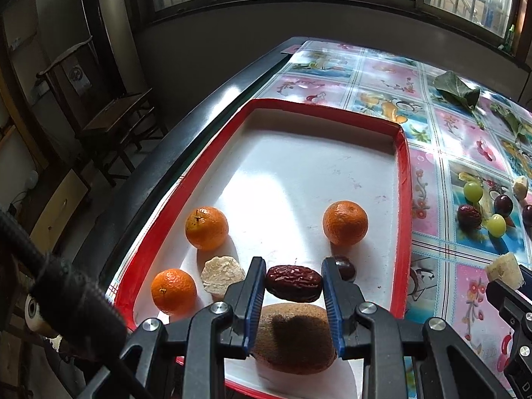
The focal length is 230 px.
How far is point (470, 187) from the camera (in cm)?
21.1
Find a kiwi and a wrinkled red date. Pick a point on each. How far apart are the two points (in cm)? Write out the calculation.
Kiwi: at (294, 338), depth ~ 11.5 cm
Wrinkled red date: at (294, 283), depth ~ 10.8 cm
Difference across the image ~ 3.7 cm
Depth difference = 11.5 - 10.8 = 0.7 cm
Total distance = sqrt(difference across the image**2 + depth difference**2) = sqrt(3.7**2 + 0.7**2) = 3.8 cm
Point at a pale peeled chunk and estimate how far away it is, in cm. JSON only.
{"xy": [222, 274], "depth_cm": 15.7}
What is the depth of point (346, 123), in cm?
27.6
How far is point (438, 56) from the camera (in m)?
0.905
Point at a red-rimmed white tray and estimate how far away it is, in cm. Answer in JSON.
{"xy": [404, 175], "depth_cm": 21.5}
